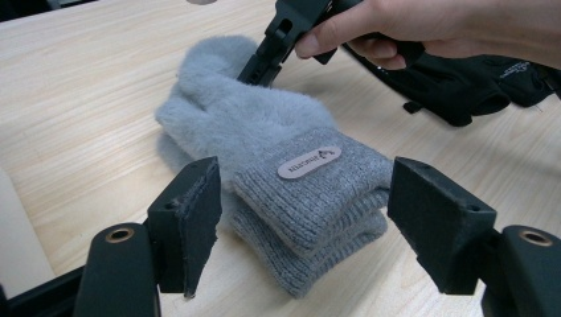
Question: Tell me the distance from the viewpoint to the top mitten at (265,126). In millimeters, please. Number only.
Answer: 183

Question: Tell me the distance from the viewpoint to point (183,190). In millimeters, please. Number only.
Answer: 77

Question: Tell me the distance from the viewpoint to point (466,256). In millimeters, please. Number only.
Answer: 71

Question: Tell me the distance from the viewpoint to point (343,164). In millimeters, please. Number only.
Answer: 157

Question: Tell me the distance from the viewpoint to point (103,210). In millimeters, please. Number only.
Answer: 203

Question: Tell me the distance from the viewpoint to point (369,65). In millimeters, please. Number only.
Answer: 334

